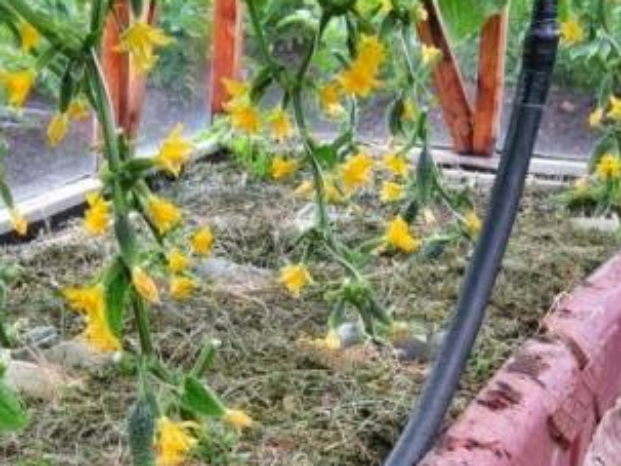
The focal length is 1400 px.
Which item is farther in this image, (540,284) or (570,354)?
(540,284)

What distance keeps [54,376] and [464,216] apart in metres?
0.91

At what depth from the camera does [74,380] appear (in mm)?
2040

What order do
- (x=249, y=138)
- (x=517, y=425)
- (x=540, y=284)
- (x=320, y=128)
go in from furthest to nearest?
(x=320, y=128) → (x=249, y=138) → (x=540, y=284) → (x=517, y=425)

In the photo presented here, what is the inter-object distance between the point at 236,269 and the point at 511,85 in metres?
1.75

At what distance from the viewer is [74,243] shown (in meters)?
2.91

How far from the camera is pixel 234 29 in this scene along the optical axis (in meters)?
4.17

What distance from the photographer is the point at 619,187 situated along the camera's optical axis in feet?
10.5

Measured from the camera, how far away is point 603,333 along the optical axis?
2.38 meters

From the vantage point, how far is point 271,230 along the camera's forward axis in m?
3.05

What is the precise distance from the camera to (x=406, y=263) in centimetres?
280

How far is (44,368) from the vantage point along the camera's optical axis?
6.72 feet

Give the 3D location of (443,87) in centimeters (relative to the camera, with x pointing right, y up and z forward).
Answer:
(37, 40, 398)

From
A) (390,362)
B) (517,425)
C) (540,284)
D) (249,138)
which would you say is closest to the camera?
(517,425)

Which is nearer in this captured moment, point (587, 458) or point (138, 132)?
point (587, 458)

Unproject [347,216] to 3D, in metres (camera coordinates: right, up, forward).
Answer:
(0.08, 0.04, 3.20)

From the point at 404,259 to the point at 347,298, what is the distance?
2.94 ft

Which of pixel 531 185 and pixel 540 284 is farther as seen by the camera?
pixel 531 185

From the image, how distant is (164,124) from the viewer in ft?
13.2

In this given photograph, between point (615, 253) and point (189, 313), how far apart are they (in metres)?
0.96

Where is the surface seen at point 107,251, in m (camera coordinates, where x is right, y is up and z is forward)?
(-0.41, -0.04, 2.85)

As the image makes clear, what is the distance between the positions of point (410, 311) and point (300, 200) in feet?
3.24

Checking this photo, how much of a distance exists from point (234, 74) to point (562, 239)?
1420mm
